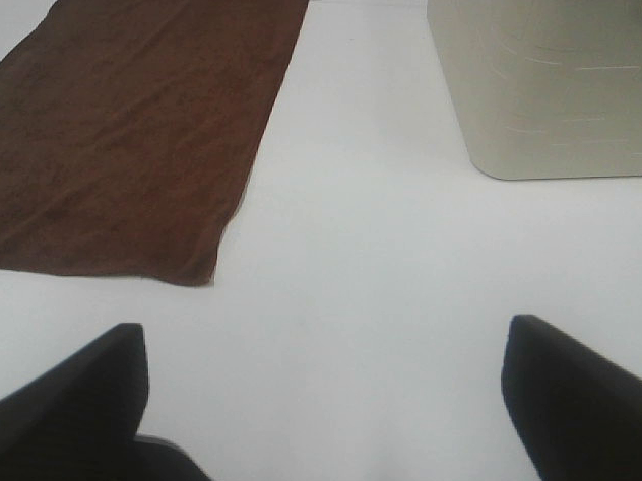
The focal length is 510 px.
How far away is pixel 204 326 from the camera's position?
1.259 feet

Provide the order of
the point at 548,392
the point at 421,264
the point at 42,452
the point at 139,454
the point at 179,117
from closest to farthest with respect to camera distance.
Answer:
the point at 42,452, the point at 548,392, the point at 139,454, the point at 421,264, the point at 179,117

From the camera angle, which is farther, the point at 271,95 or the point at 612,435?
the point at 271,95

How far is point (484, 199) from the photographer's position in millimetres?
453

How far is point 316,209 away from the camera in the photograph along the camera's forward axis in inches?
17.66

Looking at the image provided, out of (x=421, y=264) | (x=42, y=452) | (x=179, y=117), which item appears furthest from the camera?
(x=179, y=117)

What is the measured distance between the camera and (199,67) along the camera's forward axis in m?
0.57

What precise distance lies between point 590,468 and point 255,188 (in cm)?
40.0

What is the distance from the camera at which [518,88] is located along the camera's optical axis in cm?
37.5

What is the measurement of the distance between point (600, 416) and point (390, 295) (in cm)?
31.2

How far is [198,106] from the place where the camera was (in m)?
0.53

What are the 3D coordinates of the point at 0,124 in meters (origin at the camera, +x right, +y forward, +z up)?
(-0.321, 0.511, 0.117)

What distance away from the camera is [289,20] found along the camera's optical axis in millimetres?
625

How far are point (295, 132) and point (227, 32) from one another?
0.635 ft

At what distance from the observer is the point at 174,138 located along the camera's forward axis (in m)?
0.50

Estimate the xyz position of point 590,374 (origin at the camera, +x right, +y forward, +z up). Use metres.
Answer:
(0.047, 0.090, -0.023)

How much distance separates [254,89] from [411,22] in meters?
0.23

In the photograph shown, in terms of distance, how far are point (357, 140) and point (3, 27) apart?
45.7 centimetres

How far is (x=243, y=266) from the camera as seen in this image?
0.41 metres

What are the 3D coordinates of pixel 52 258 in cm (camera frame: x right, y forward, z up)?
(-21.9, 41.9, -1.4)

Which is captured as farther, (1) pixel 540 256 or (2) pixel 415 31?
(2) pixel 415 31

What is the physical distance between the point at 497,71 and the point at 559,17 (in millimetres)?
69

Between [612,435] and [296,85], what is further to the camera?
[296,85]
